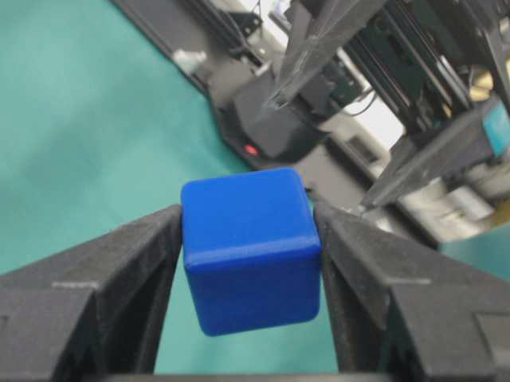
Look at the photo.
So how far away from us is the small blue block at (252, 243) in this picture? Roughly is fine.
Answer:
6 in
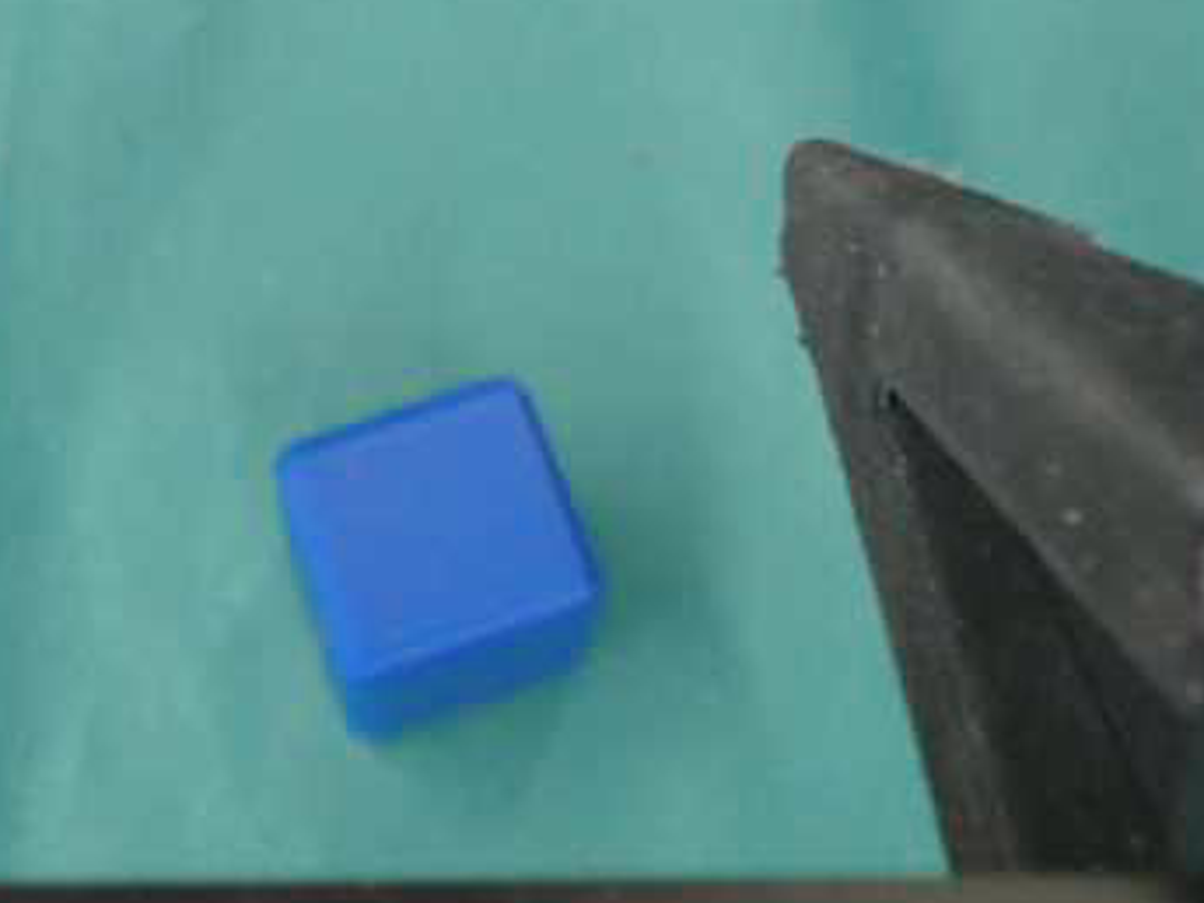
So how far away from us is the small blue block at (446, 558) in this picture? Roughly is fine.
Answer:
14 in
